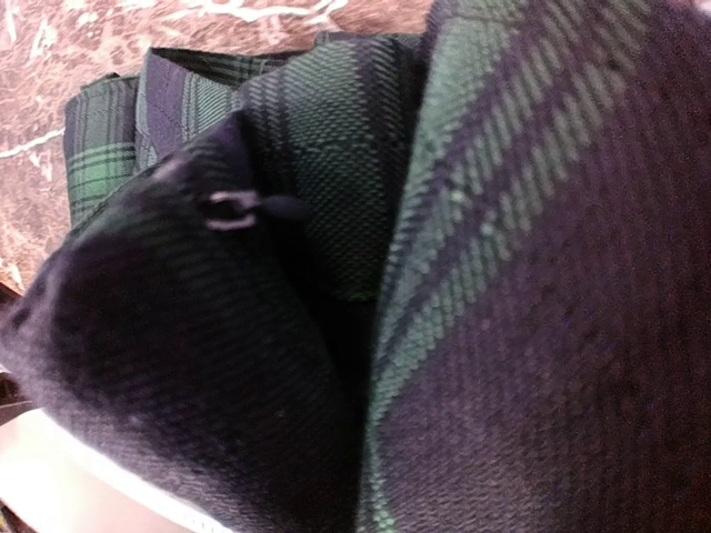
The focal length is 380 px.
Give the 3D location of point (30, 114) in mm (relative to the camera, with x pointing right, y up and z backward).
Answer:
(-290, 140, -247)

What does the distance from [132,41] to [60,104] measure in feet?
0.300

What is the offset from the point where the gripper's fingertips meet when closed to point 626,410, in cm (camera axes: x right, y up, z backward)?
(3.3, 3.5, 5.9)

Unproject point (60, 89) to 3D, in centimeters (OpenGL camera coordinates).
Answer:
(-24.2, 15.1, -23.5)

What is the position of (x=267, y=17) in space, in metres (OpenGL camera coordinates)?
(-0.048, 0.154, -0.196)

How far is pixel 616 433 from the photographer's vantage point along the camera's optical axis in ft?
0.117

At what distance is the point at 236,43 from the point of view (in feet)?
0.667

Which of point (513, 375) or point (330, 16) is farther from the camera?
point (330, 16)

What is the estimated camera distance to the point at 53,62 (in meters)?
0.232

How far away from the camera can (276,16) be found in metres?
0.196

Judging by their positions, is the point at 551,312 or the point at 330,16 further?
the point at 330,16

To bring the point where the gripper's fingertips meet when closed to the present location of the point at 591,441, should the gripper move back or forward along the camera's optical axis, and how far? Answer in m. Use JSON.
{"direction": "back", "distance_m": 0.056}

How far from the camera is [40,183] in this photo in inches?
10.14

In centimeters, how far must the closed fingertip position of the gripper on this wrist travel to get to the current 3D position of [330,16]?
22.2

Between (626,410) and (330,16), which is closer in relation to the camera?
(626,410)

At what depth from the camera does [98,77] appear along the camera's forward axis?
0.740 ft

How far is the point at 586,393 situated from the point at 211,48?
256 millimetres

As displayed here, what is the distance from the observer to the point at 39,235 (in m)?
0.269

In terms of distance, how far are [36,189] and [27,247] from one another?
0.059 metres

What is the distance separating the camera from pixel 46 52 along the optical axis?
0.232 m

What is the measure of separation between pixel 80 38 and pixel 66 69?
29 mm

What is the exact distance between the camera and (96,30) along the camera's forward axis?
21.9 centimetres

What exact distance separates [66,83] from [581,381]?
0.367 meters

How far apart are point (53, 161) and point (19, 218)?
8.2 cm
